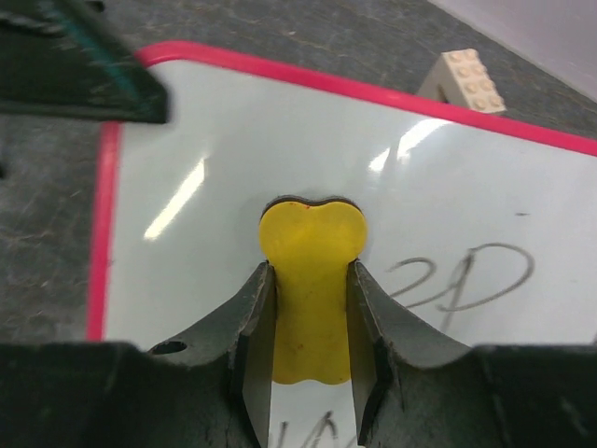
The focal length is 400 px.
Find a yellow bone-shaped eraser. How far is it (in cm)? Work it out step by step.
Location: (312, 232)
Opposite edges: (310, 378), (313, 201)
Span in pixels = √((313 - 310)² + (378 - 201)²) = 177 px
Actual span ≈ 6.3 cm
Depth = focal length · actual span / span in pixels = 400 · 6.3 / 177 = 14.2 cm
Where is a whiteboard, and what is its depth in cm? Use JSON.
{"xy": [581, 229], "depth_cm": 16.0}
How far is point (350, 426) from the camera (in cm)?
18.1
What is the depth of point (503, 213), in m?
0.156
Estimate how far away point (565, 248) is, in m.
0.163
